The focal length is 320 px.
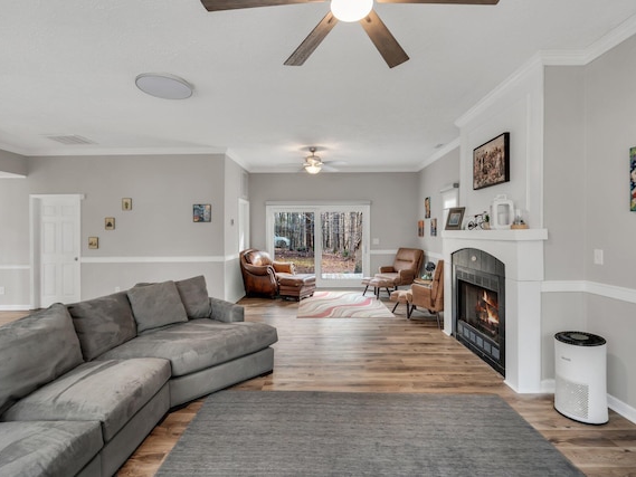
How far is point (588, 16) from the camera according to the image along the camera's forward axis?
7.23 feet

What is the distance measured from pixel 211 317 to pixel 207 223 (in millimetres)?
2453

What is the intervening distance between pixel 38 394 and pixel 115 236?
169 inches

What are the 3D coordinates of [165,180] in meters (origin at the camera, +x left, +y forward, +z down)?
(2.63, 5.52, -1.00)

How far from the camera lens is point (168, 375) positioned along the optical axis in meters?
2.39

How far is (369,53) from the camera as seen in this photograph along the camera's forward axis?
261 cm

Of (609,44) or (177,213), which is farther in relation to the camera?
(177,213)

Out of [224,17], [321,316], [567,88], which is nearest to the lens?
[224,17]

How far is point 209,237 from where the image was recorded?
5.53 meters

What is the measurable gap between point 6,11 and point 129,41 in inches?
27.0

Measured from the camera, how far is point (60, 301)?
5.60 meters

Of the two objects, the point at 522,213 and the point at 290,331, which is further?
the point at 290,331

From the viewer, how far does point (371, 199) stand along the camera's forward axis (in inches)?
295

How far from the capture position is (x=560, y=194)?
2.72 m

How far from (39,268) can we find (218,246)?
126 inches

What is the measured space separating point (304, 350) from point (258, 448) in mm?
1726

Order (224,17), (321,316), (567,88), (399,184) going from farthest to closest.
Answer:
(399,184)
(321,316)
(567,88)
(224,17)

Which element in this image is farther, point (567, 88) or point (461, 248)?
point (461, 248)

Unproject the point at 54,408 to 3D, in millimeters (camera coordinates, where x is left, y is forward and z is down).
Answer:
(1419, 1714, 913)

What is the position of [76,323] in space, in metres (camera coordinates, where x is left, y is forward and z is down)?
(1.84, 2.43, 0.65)

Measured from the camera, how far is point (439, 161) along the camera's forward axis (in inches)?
239

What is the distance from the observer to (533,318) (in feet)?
9.03

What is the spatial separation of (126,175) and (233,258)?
2310 mm
